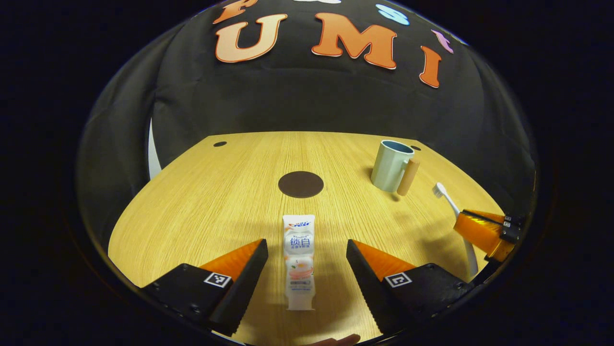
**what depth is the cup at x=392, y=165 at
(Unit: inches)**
10.7 inches

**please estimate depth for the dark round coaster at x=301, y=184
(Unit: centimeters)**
34.0 centimeters

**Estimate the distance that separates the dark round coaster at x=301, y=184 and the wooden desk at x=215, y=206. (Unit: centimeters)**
19.4 centimeters

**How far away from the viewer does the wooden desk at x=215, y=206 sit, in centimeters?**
26.7 centimeters

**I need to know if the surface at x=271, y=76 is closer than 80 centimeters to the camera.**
Yes

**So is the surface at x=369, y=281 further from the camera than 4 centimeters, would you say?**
Yes

